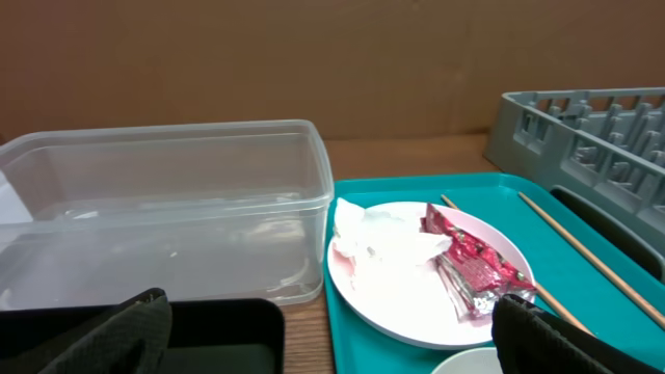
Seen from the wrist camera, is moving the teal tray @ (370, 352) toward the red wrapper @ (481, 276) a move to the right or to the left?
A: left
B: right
B: right

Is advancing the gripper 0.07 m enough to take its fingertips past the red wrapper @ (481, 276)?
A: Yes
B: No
B: No

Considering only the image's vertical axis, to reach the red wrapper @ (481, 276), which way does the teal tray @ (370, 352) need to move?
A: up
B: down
A: up

